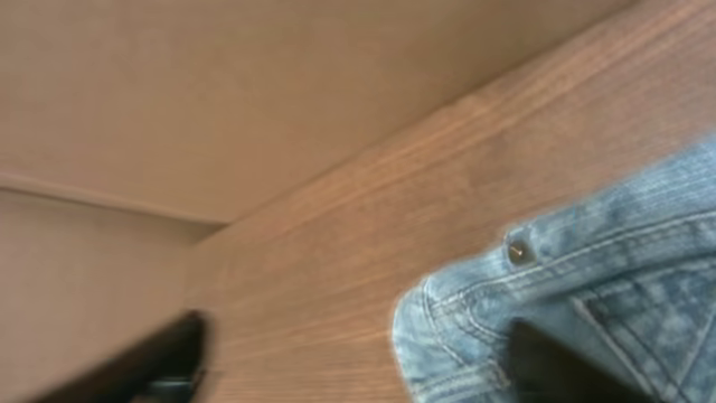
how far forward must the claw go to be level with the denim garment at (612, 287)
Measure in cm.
8.9 centimetres

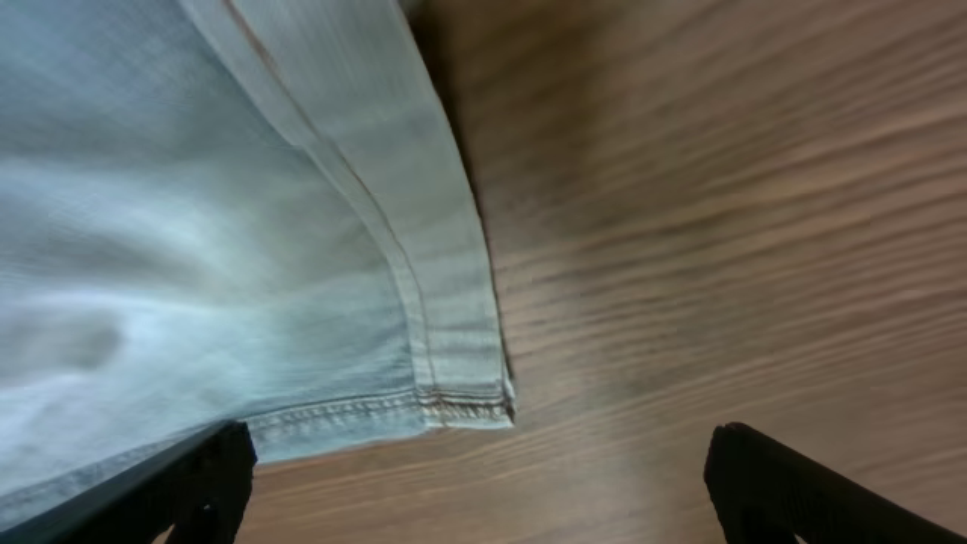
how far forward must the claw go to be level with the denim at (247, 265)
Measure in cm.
8.3 centimetres

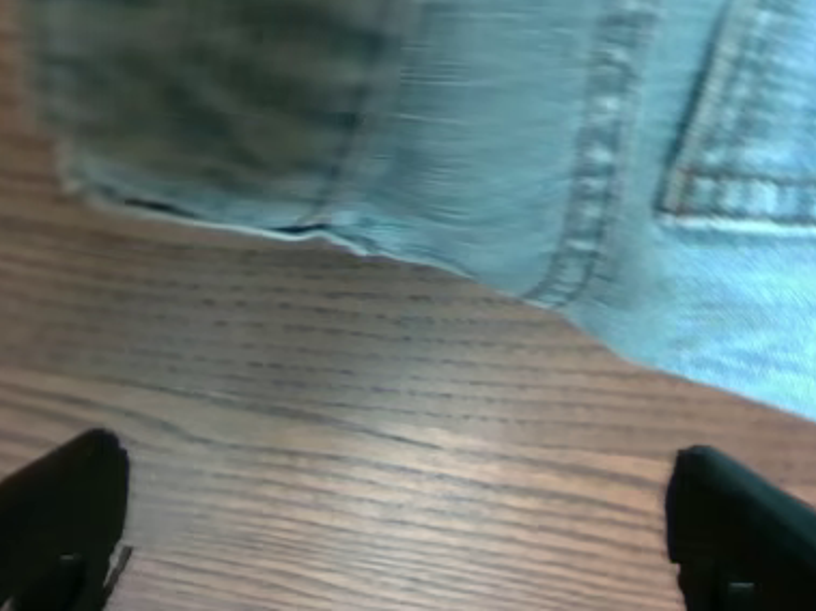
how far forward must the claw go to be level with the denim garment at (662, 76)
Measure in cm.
8.5 centimetres

